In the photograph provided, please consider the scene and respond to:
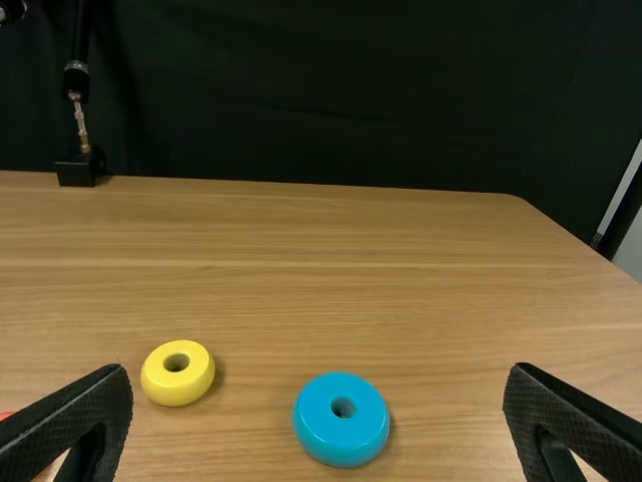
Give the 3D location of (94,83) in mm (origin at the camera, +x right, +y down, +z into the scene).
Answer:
(-344, -249, 602)

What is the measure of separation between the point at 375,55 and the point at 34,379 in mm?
605

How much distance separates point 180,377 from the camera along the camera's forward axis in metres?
0.257

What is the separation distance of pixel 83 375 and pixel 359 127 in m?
0.549

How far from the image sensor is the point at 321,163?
0.695 metres

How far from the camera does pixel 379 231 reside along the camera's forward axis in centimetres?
51.2

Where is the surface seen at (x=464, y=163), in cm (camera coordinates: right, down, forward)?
(27.7, -14.7, 71.7)

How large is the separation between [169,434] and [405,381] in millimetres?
172

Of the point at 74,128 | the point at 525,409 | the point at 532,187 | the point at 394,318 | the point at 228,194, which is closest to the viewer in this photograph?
the point at 525,409

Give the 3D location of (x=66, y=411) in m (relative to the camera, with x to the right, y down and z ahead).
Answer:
(-0.046, 0.032, 0.072)

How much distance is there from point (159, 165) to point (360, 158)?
350 millimetres

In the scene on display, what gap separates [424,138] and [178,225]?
1.483ft

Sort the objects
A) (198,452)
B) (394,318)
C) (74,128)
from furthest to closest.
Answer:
1. (74,128)
2. (394,318)
3. (198,452)

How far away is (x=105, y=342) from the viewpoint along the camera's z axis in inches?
11.93

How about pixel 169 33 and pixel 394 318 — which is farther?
pixel 169 33

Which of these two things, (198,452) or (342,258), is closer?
(198,452)

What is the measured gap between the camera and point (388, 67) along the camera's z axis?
0.630 metres

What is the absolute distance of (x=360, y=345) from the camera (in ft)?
1.076

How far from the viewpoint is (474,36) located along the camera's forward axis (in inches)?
24.41

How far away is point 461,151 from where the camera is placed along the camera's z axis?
2.313 feet

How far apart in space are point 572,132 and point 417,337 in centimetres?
60.0

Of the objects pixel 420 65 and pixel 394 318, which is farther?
pixel 420 65

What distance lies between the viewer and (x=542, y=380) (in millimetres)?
80
